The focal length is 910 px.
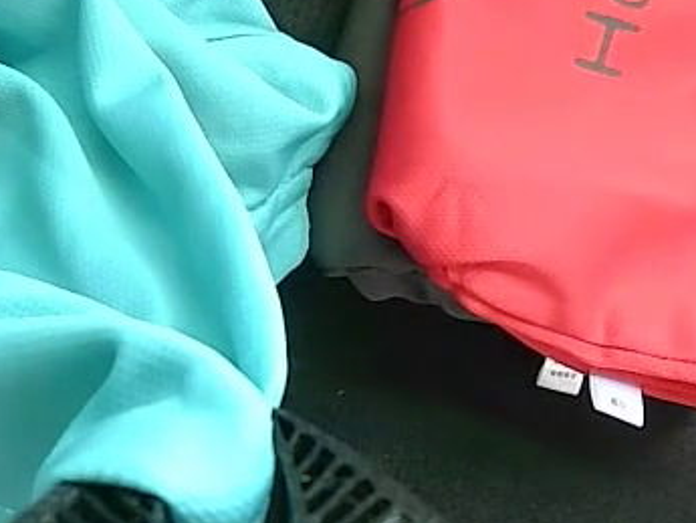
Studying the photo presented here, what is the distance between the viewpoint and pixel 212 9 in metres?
0.248

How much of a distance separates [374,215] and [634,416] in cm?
9.4

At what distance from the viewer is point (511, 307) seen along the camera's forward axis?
0.231m

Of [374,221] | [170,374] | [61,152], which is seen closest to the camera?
[170,374]

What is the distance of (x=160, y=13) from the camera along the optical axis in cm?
21.6

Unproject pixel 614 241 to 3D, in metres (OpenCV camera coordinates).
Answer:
(0.071, -0.005, 0.246)

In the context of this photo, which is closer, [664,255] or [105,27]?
[105,27]

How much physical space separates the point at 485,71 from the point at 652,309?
79 mm

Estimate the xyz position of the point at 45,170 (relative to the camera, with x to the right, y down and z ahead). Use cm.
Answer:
(-6.2, -1.8, 18.3)

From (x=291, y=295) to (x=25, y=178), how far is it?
0.102 metres

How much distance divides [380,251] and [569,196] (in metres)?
0.051

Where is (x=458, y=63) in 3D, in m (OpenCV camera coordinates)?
(0.029, -0.051, 0.240)

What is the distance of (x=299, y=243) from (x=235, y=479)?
14.6 cm

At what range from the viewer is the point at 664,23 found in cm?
27.5

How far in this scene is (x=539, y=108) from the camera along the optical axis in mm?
247

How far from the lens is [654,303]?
254mm

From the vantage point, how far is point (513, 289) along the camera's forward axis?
0.229m

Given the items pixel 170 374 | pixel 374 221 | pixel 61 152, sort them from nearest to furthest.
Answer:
pixel 170 374
pixel 61 152
pixel 374 221

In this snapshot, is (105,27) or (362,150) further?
(362,150)

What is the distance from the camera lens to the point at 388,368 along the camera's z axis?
28.0cm

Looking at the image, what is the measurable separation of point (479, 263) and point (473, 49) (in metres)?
0.059

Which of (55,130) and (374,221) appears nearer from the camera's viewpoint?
(55,130)

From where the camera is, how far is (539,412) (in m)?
0.299
